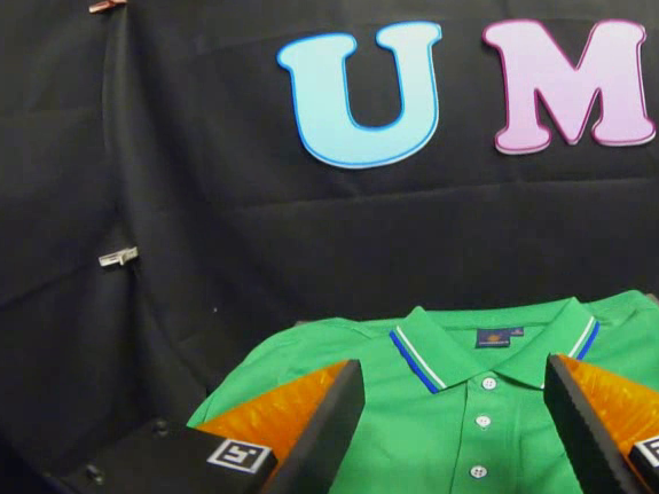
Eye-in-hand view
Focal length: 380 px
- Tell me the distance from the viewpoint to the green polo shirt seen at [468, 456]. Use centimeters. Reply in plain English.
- Looking through the camera, the green polo shirt seen at [468, 456] is about 18.4 centimetres away.
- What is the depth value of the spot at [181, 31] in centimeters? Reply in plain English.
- Measured from the camera, the spot at [181, 31] is 69.7 centimetres away.
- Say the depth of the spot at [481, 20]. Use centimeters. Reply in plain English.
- Measured from the camera, the spot at [481, 20] is 56.3 centimetres away.
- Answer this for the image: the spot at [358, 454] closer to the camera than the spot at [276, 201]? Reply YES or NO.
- YES.
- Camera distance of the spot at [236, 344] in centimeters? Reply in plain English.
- The spot at [236, 344] is at a depth of 99.2 centimetres.
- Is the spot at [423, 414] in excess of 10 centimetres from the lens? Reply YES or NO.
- YES.
